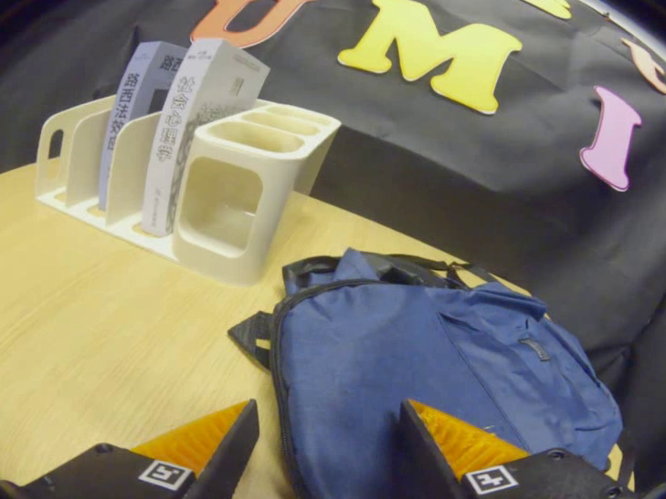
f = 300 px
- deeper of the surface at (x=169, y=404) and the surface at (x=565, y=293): surface at (x=565, y=293)
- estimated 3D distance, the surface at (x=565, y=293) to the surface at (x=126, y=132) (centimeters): 93.2
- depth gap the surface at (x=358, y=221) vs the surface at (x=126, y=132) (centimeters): 35.2
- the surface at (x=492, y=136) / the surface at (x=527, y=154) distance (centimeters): 8.8
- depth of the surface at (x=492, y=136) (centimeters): 53.7
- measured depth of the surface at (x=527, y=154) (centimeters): 52.5
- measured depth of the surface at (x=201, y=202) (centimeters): 28.5
